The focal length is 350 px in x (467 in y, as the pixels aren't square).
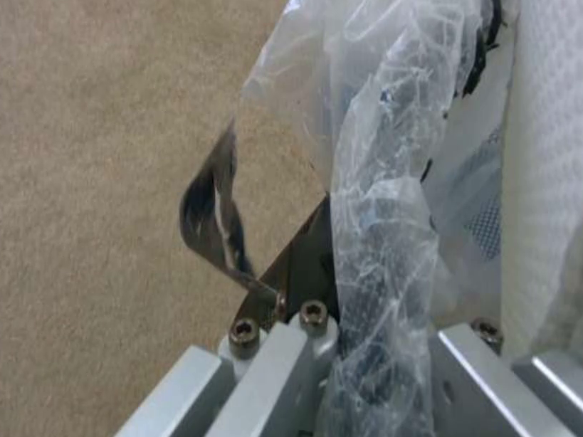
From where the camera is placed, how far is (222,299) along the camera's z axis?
469mm

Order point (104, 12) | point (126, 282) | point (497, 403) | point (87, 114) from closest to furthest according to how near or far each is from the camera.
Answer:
point (497, 403) → point (126, 282) → point (87, 114) → point (104, 12)

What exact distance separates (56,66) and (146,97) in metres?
0.13

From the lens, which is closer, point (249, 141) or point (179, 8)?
point (249, 141)

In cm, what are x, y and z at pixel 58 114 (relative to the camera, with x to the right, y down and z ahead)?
(-33.0, -11.0, 51.3)

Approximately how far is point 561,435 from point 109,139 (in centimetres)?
56.6

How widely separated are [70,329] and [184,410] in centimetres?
41.5

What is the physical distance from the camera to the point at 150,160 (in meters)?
0.52

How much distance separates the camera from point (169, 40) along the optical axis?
0.63m

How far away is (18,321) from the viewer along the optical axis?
40.0 cm

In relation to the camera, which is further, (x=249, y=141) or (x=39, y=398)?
(x=249, y=141)

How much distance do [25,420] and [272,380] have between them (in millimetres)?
417

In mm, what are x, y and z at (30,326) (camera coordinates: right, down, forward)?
(-291, 91, 401)

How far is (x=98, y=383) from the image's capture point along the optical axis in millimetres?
394

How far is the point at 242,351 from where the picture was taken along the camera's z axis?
9.2 cm

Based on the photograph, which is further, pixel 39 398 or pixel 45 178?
pixel 45 178

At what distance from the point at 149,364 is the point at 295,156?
1.072 ft

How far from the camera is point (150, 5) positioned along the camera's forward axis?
0.65 meters

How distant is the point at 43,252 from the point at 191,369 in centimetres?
44.9

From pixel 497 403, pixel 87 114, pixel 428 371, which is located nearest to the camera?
pixel 497 403

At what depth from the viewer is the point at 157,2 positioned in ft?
2.17

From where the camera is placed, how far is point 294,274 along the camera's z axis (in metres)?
0.12

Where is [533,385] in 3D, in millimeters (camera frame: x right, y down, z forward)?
(55, 29, 76)
